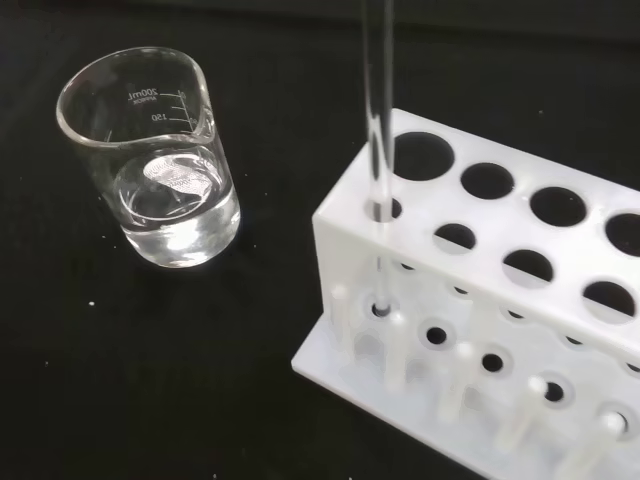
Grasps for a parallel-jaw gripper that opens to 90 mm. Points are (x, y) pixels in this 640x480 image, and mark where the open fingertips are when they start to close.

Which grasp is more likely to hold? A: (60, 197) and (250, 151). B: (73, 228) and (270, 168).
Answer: A

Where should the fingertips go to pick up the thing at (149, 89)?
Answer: [[57, 171], [237, 108]]

